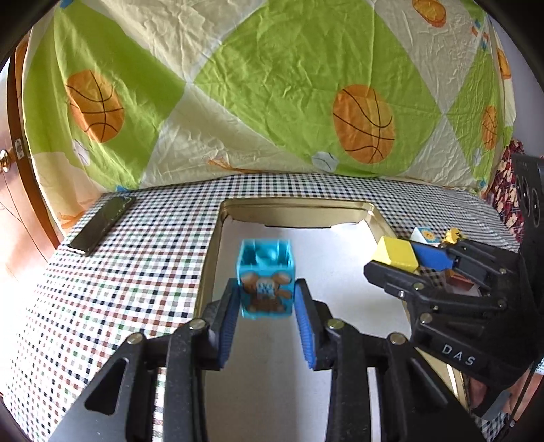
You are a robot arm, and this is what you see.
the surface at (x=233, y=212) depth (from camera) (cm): 26
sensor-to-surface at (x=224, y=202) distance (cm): 24
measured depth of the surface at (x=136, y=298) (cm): 19
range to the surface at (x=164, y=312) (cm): 18
